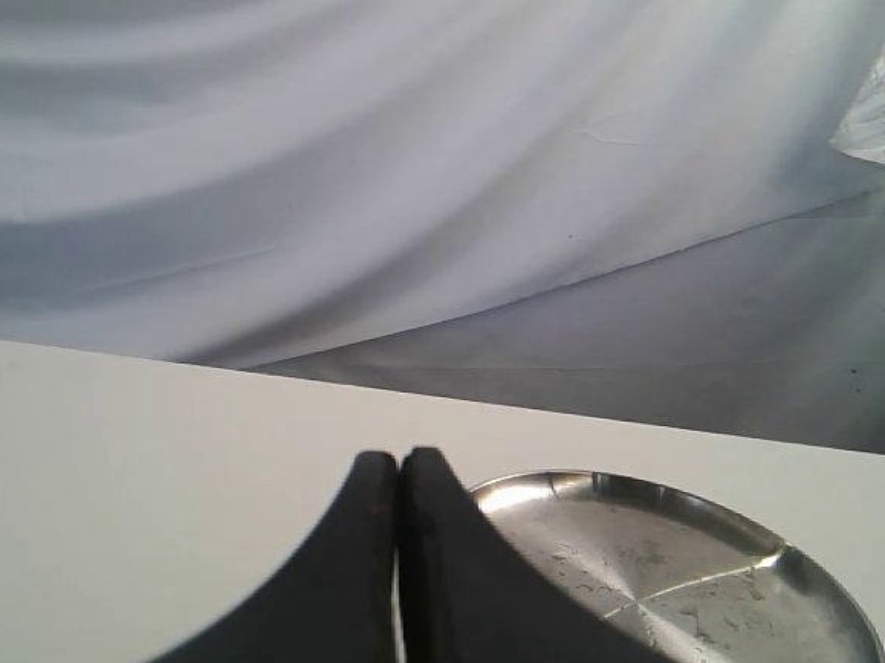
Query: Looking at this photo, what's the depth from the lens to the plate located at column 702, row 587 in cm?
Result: 48.4
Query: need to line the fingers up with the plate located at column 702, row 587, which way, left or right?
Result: right
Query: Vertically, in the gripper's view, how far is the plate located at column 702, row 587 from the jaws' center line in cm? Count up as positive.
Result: -25.0
